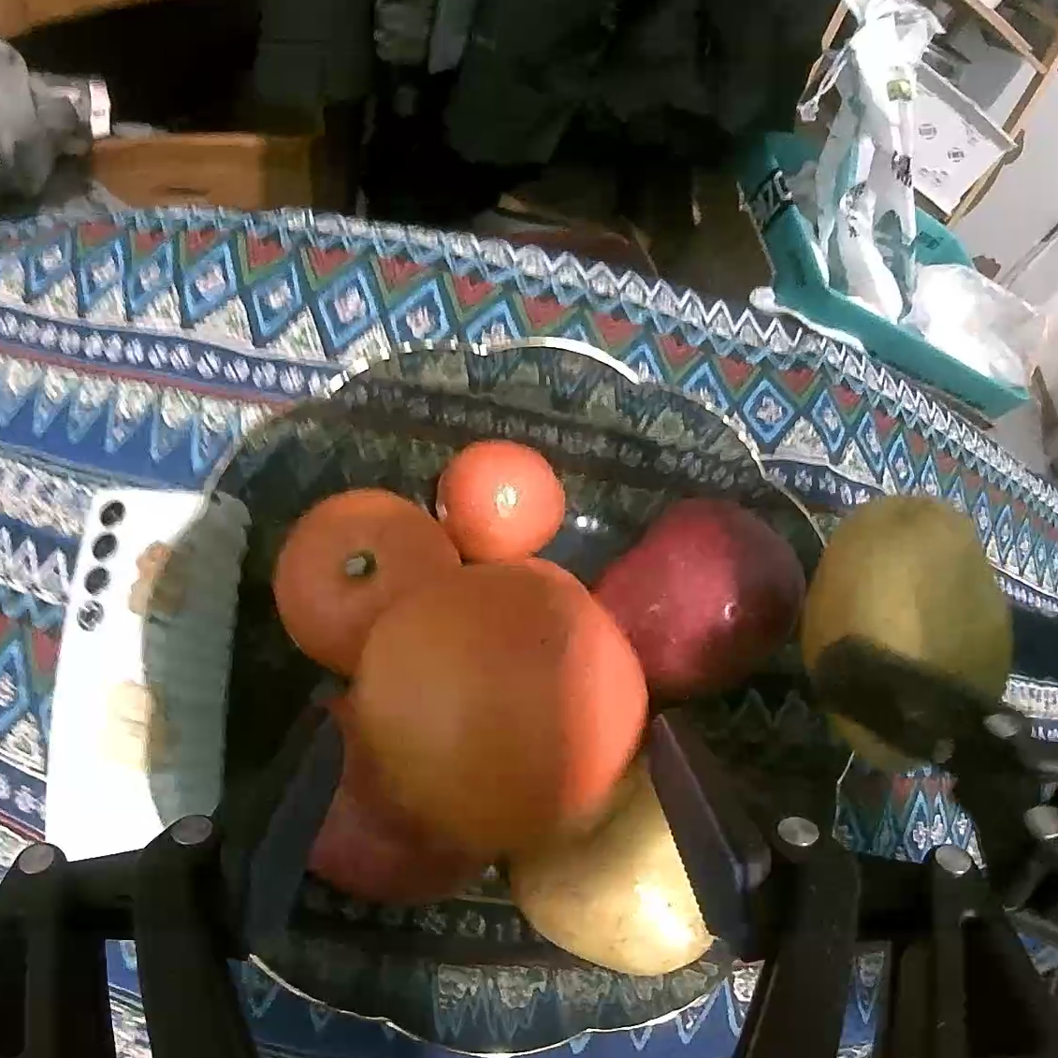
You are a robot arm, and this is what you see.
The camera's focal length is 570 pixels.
Width of the orange greater than 3.9 inches? (Y/N) N
Could you estimate how far the orange is from the camera? 3.8 inches
distance camera the bowl 8.4 inches
The phone at (x=99, y=674) to the orange at (x=497, y=702), how far? 6.7 inches
